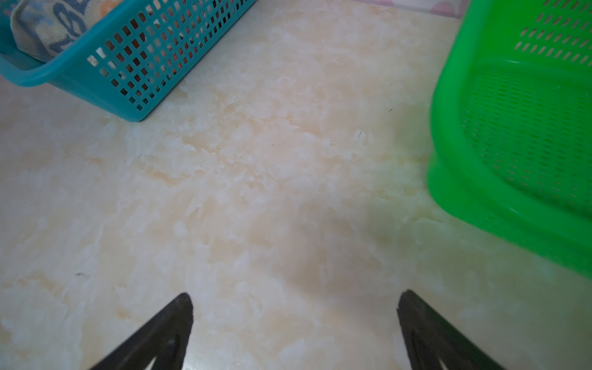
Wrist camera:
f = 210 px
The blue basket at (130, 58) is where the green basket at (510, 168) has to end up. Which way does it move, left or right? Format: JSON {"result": "left"}
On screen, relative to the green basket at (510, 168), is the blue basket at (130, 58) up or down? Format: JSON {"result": "up"}
